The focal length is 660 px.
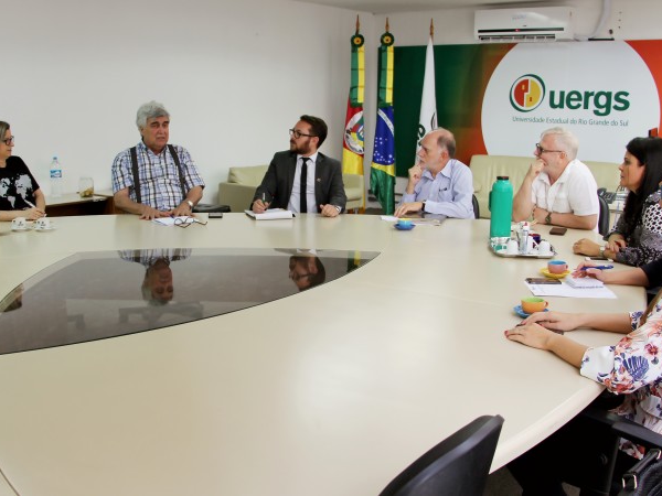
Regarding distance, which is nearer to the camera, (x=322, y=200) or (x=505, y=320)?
(x=505, y=320)

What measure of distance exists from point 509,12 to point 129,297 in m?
6.32

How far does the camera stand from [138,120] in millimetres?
4350

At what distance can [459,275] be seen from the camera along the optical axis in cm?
273

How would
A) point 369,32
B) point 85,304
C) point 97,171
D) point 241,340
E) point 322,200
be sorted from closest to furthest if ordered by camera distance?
point 241,340 → point 85,304 → point 322,200 → point 97,171 → point 369,32

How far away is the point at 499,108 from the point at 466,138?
1.72ft

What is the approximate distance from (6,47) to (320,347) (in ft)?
14.1

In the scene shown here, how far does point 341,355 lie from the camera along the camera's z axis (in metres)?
1.89

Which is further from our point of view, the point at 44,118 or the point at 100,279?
the point at 44,118

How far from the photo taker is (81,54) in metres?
5.51

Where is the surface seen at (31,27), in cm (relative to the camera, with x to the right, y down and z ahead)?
(-236, -175, 512)

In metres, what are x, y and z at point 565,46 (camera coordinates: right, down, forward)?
(2.55, -2.19, 7.35)

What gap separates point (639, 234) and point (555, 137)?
3.12ft

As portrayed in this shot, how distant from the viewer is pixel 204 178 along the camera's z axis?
22.2ft

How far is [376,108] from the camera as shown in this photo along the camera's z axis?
854cm

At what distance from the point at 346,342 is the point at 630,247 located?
5.74ft

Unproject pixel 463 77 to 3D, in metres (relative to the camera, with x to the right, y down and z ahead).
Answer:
(1.59, -2.04, 8.02)

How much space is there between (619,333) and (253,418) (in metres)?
1.27

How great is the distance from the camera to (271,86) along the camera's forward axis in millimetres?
7370

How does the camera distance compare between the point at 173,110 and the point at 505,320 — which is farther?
the point at 173,110

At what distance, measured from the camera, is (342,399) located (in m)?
1.62

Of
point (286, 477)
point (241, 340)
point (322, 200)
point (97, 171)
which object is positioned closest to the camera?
point (286, 477)

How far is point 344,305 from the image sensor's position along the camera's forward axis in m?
2.33
